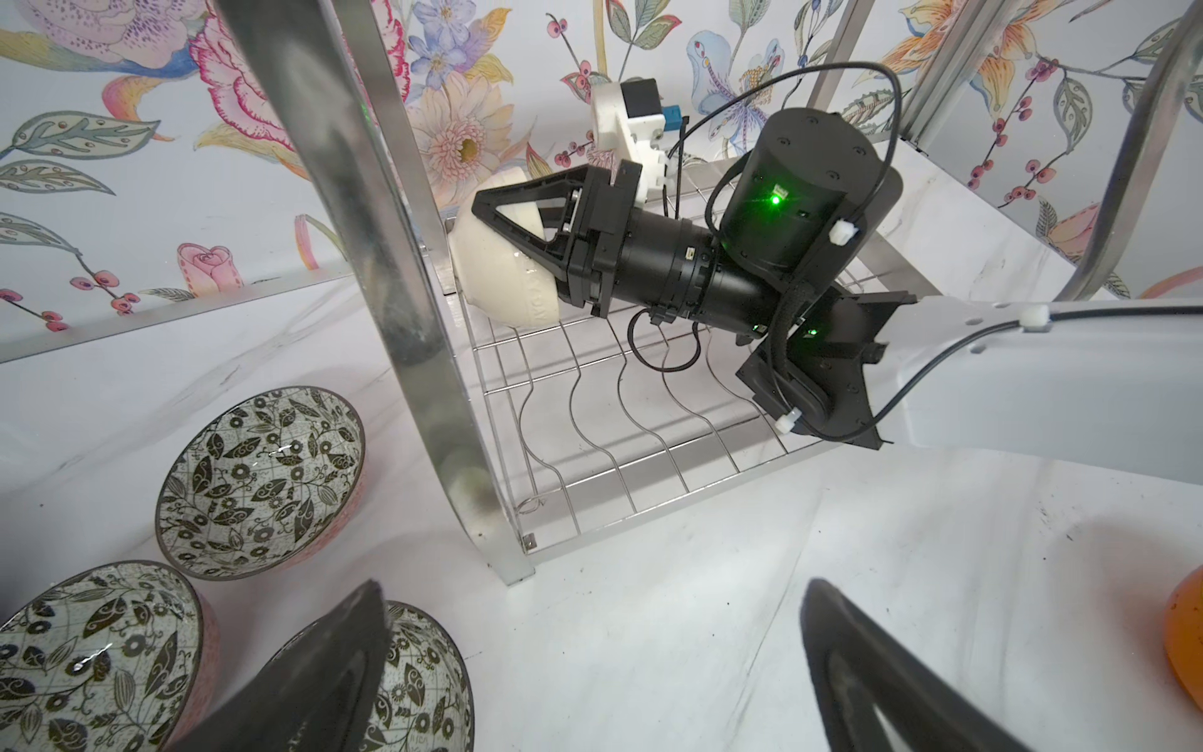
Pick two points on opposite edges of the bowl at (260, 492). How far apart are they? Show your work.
Real size ≈ 10.5 cm
Edge pixels: (239, 404), (281, 564)
Apparent size = √((281 − 239)² + (564 − 404)²) = 165 px
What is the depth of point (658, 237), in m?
0.256
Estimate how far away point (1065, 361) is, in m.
0.158
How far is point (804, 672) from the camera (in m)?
0.261
